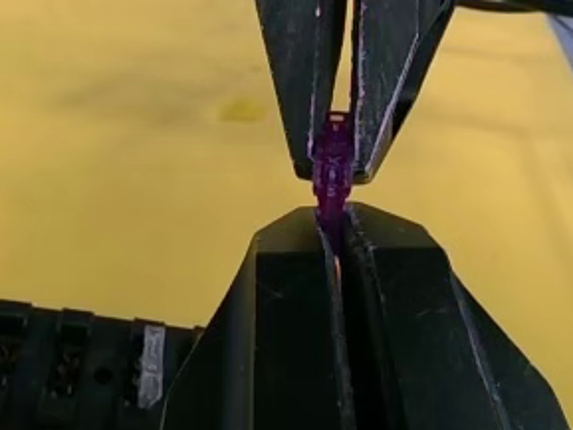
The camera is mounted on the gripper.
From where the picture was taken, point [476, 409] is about 2.5 inches away.
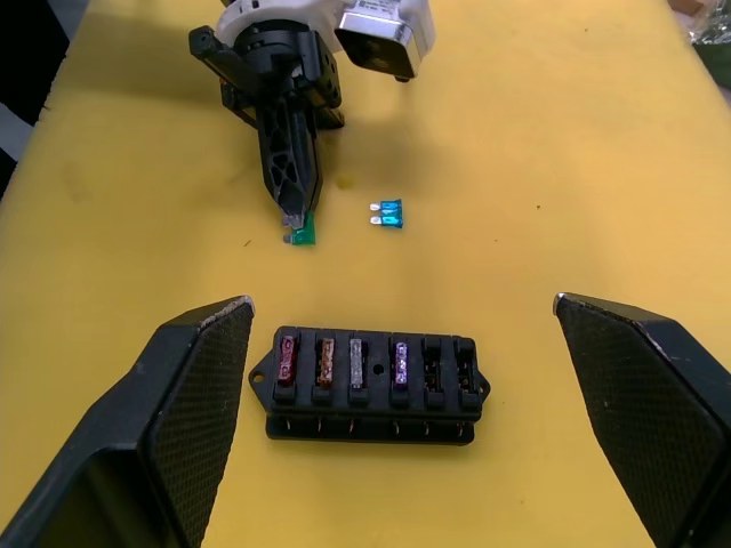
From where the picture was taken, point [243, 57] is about 8.9 inches away.
